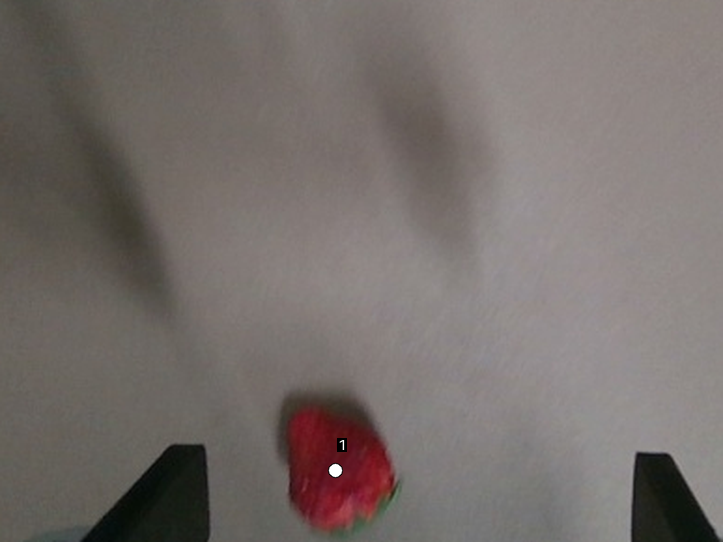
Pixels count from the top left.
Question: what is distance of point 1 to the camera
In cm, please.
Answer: 21.1

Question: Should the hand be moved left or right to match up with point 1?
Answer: left

